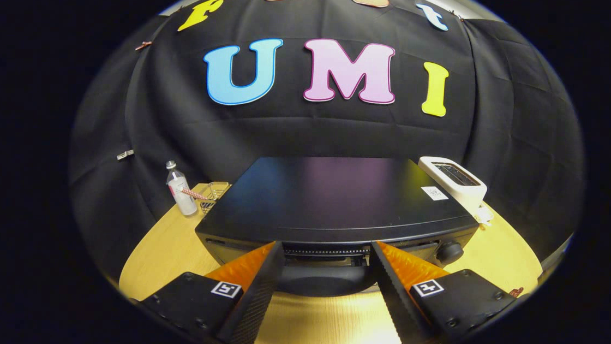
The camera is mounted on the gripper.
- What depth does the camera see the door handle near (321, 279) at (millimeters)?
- The distance from the camera to the door handle near (321, 279) is 119 mm.
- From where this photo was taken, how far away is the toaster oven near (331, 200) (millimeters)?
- The toaster oven near (331, 200) lies at roughly 207 mm from the camera.
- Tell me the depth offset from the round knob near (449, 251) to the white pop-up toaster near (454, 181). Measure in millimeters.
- The camera's distance to the white pop-up toaster near (454, 181) is greater than its distance to the round knob near (449, 251) by 143 mm.
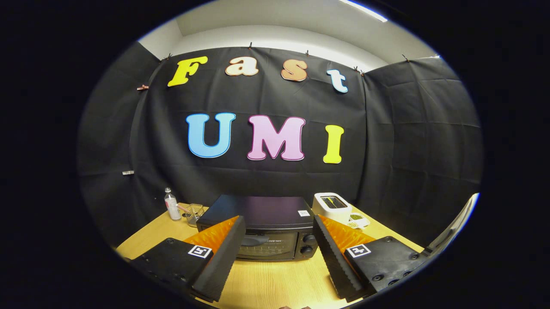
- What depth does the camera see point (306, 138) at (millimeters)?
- The distance from the camera to point (306, 138) is 891 mm.
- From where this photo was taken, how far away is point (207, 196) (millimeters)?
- Point (207, 196) lies at roughly 772 mm from the camera.
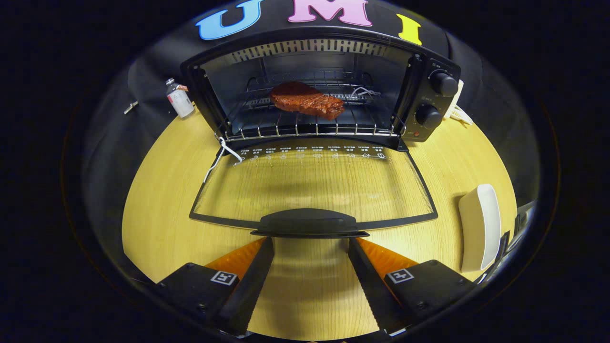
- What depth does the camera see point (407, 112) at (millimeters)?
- The distance from the camera to point (407, 112) is 153 mm.
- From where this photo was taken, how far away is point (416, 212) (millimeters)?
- Point (416, 212) lies at roughly 155 mm from the camera.
